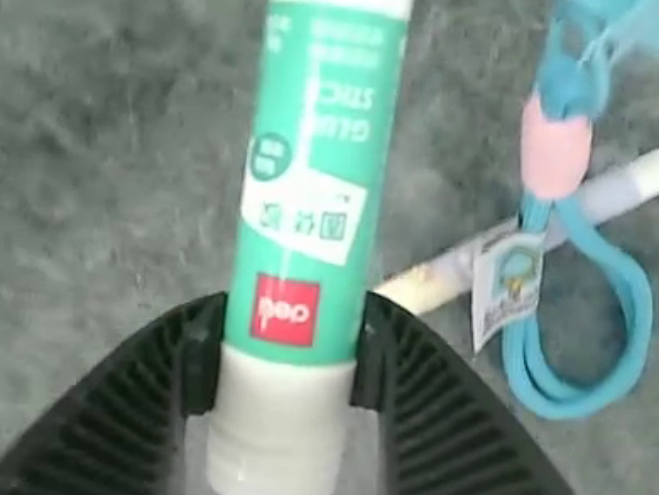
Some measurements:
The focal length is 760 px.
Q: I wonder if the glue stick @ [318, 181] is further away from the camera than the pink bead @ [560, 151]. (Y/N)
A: N
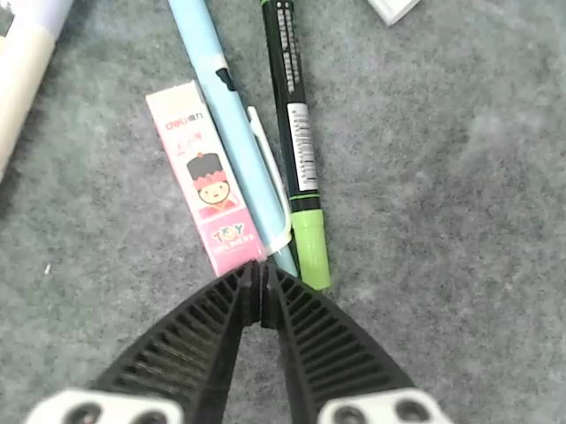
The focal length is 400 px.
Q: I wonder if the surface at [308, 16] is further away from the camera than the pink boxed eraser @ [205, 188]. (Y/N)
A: Y
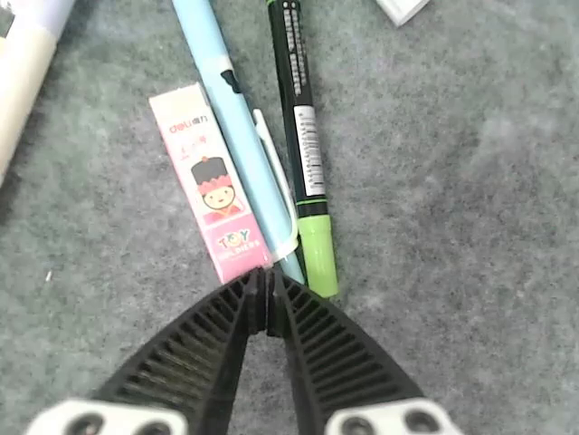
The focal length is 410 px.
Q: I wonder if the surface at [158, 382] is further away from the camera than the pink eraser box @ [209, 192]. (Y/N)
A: N
